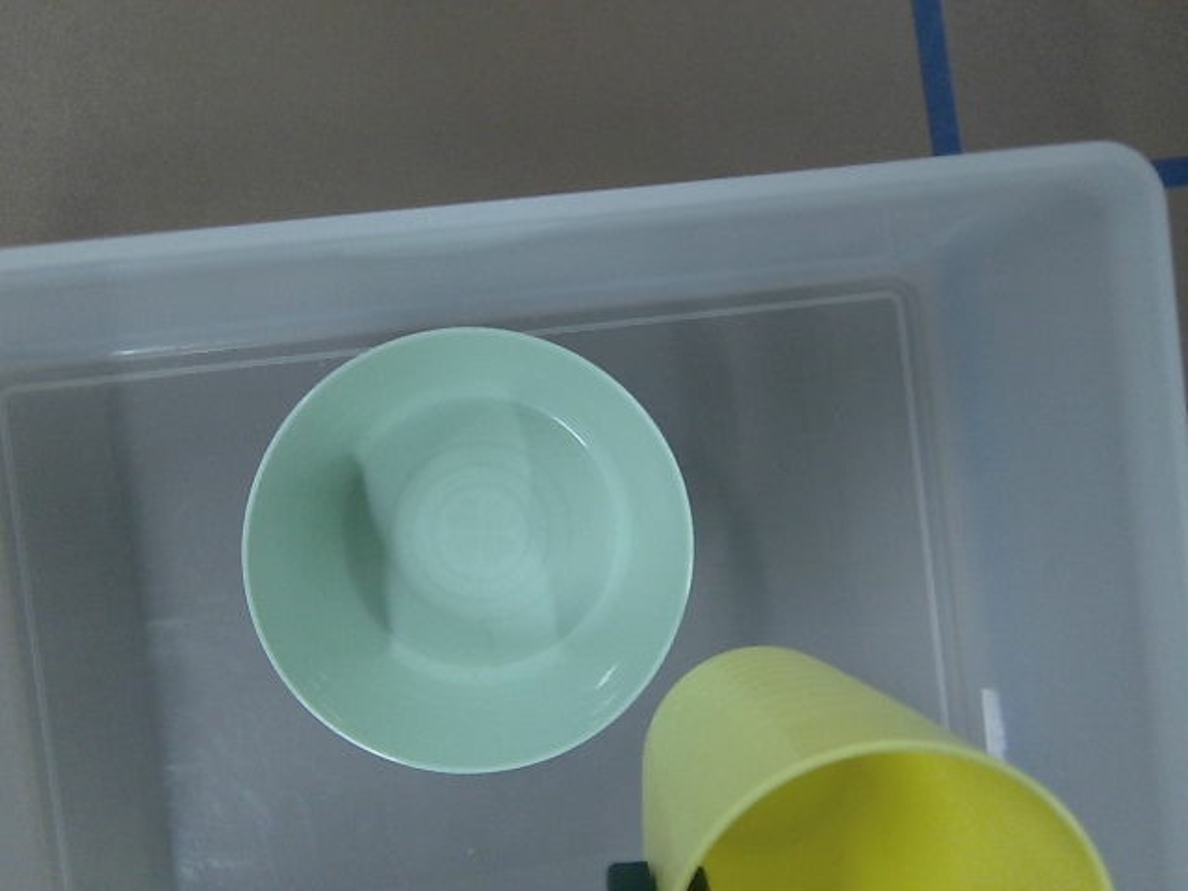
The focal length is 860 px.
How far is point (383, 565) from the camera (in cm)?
26.8
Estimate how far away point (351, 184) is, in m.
0.27
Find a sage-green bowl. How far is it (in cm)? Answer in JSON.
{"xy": [468, 528], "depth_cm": 27.0}
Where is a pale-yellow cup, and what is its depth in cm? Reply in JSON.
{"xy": [756, 793], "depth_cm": 15.4}
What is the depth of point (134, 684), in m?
0.26
